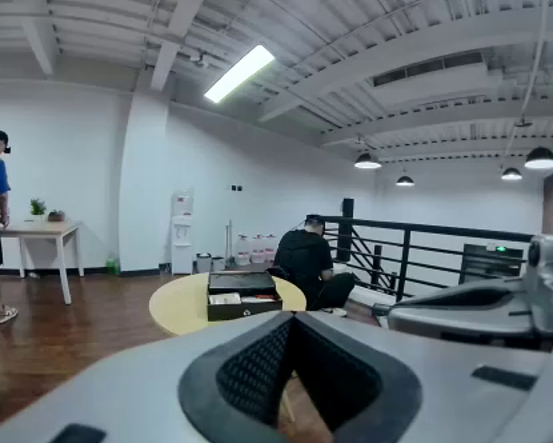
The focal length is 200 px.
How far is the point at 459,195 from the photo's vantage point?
14.071 feet

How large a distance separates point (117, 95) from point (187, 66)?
1.083m

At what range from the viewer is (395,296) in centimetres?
201.3

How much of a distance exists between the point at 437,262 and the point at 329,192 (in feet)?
11.363

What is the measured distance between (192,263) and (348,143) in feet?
15.734

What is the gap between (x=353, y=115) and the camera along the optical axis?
11.353ft

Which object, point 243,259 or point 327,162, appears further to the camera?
point 327,162

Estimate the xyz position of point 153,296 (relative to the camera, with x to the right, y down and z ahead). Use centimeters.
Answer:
(-46.9, 28.9, 69.2)

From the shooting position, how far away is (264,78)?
2.599 metres

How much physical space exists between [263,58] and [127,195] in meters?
2.351

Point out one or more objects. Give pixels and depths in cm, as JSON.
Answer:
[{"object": "box", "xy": [243, 295], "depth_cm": 67.7}]

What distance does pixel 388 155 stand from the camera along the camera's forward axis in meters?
4.912

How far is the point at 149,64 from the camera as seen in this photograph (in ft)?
7.130

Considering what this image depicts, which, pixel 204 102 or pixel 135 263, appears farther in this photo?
pixel 204 102

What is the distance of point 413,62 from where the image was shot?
1.431 m

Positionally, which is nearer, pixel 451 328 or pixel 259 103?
pixel 451 328

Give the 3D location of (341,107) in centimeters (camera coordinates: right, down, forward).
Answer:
(116.9, -207.9, 323.9)

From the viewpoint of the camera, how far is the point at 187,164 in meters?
2.980
